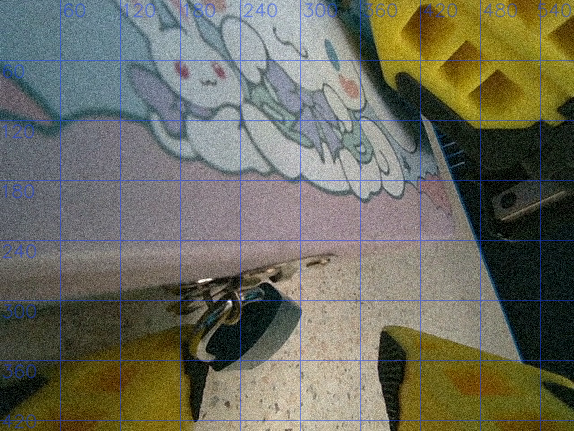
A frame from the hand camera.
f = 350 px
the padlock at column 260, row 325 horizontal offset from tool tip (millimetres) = left 8
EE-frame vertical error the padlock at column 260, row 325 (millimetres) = up 7
